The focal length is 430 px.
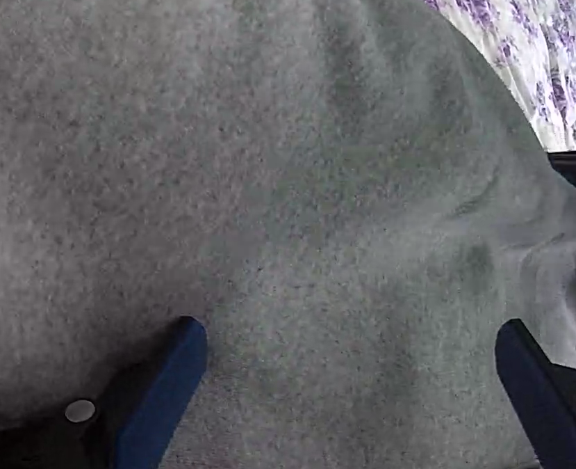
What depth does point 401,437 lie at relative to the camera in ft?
0.47

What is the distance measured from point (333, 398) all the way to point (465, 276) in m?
0.08

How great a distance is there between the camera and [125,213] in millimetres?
97

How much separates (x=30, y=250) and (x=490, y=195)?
167 millimetres

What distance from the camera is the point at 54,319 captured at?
0.09 metres

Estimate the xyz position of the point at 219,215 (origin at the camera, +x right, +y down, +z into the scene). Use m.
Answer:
(-0.019, -0.005, 0.114)

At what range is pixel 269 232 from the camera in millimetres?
125

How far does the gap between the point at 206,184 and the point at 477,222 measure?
0.391ft

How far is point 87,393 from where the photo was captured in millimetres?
92

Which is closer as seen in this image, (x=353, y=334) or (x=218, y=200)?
(x=218, y=200)

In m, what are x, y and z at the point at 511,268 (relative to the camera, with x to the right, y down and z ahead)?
(0.110, 0.018, 0.190)

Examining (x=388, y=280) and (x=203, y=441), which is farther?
(x=388, y=280)

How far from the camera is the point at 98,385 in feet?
0.31

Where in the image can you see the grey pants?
(189, 145)

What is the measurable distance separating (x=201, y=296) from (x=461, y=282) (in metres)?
0.11

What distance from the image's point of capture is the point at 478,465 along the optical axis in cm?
16.0

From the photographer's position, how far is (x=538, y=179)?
0.18m

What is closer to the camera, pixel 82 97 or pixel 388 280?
pixel 82 97
